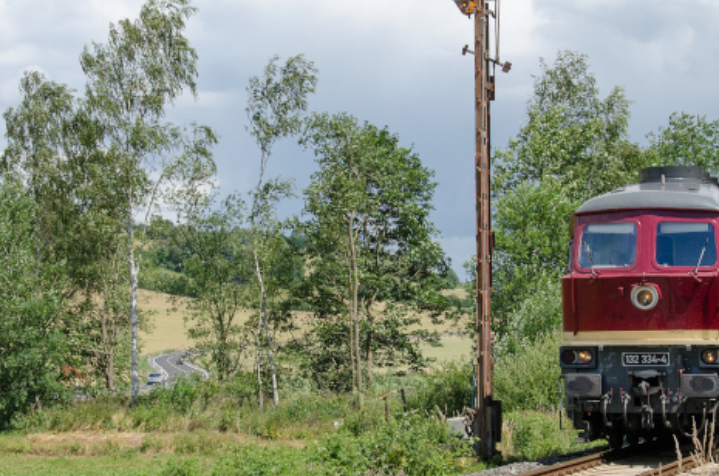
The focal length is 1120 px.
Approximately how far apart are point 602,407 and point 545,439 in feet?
19.6

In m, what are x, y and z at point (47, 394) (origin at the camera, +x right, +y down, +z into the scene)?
(-10.38, 5.21, 37.54)

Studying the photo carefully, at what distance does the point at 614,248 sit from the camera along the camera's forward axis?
15.7 metres

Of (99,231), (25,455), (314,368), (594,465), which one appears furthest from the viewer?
(314,368)

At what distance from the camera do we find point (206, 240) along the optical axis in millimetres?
40053

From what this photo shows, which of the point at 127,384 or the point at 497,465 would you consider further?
the point at 127,384

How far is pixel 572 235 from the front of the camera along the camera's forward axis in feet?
53.0

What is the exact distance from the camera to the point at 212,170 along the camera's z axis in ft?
124

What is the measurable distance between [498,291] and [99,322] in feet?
48.9

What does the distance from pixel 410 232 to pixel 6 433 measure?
19430 mm

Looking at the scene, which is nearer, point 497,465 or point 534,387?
point 497,465

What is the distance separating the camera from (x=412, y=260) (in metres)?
48.2

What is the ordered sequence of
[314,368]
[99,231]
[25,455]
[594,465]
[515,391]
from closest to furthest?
[594,465]
[515,391]
[25,455]
[99,231]
[314,368]

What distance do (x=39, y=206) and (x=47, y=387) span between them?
8080 millimetres

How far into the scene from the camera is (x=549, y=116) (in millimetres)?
53666

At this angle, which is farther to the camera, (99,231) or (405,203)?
(405,203)

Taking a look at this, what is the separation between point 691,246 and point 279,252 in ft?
87.9

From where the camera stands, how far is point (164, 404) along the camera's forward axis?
35288mm

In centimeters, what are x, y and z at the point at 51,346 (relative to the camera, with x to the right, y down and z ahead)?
(-1019, 360, 3735)

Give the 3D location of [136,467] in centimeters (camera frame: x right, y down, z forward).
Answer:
(-522, 538, 2652)

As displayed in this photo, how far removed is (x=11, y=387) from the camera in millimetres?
37167

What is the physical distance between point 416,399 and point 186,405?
10.8m

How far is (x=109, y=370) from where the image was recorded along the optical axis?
4215 centimetres
